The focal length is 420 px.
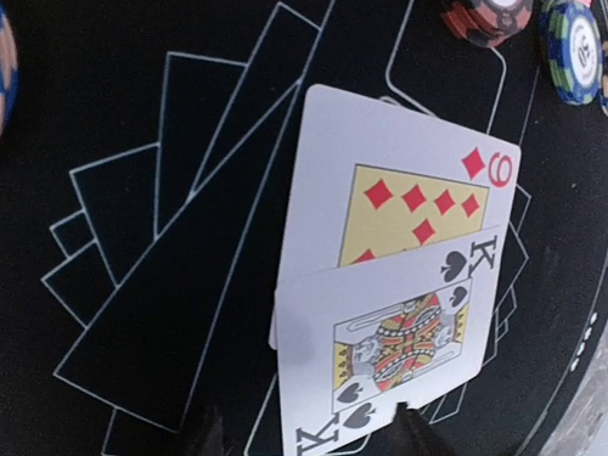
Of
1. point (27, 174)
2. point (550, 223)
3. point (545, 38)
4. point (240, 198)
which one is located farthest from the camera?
point (550, 223)

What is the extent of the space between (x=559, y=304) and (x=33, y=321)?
21.7 centimetres

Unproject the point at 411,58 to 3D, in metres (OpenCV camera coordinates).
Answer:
(0.028, -0.043, 0.099)

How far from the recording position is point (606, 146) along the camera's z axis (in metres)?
0.17

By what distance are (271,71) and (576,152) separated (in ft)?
0.49

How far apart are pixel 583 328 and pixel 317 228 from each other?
0.711ft

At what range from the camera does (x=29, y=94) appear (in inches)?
2.36

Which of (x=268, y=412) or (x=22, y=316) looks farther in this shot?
(x=268, y=412)

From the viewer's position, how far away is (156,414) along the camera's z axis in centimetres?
8.8

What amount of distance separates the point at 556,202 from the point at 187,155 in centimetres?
15.1

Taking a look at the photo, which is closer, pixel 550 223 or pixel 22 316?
pixel 22 316

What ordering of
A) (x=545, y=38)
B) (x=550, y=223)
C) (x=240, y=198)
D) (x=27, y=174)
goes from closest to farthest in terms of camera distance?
1. (x=27, y=174)
2. (x=240, y=198)
3. (x=545, y=38)
4. (x=550, y=223)

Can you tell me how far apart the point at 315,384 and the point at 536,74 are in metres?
0.13

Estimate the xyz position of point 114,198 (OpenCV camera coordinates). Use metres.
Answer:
(-0.036, -0.005, 0.073)

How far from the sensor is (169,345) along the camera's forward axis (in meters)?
0.09

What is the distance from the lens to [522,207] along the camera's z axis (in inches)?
5.52

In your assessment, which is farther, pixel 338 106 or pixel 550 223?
pixel 550 223

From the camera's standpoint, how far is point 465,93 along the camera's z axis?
112mm

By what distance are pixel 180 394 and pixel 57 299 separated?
36 millimetres

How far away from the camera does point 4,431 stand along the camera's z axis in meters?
0.07

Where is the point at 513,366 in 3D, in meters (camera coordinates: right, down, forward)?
(0.098, 0.065, 0.171)

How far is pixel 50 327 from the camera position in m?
0.07

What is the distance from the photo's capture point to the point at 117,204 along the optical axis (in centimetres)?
7.3
